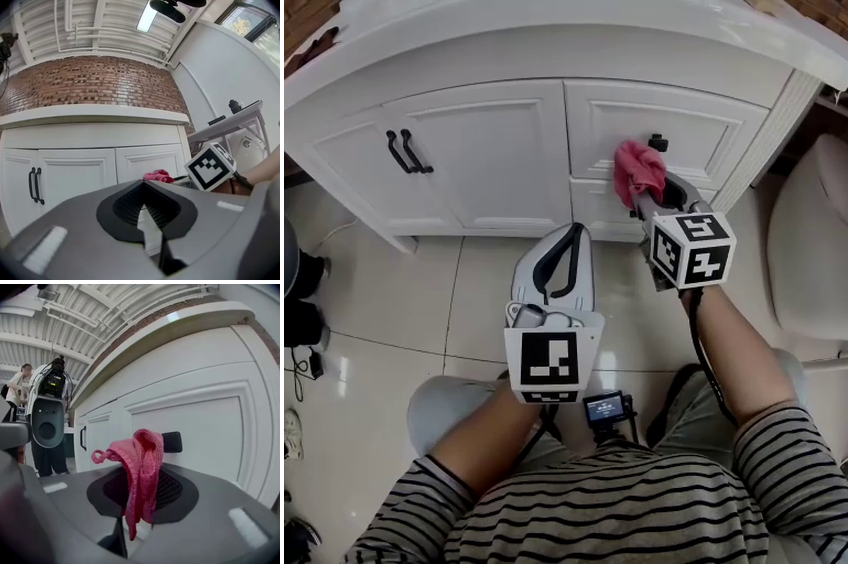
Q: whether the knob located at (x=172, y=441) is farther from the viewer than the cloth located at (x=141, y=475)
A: Yes.
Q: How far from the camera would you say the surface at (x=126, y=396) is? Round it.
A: ~8 inches.
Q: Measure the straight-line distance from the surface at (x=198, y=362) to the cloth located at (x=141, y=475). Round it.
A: ~7 inches.
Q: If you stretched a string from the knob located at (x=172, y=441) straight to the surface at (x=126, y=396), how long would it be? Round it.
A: ~6 inches.
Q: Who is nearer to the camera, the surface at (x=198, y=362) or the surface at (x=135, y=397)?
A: The surface at (x=198, y=362).
